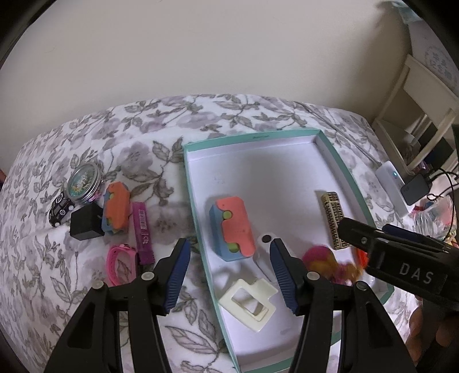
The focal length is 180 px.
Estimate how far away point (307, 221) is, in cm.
21.2
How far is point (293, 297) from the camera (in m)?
0.070
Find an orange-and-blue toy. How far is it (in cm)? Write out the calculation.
Position in the image: (231, 231)
Endpoints: (224, 198), (237, 259)
Size in the image = sqrt((237 - 224)^2 + (259 - 198)^2) = 62 px
Real size: about 6.9 cm
Distance = focal length * real size / size in the image = 180 * 6.9 / 62 = 20.0 cm
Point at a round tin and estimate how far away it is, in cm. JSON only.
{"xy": [83, 184], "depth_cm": 19.7}
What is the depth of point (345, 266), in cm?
14.2
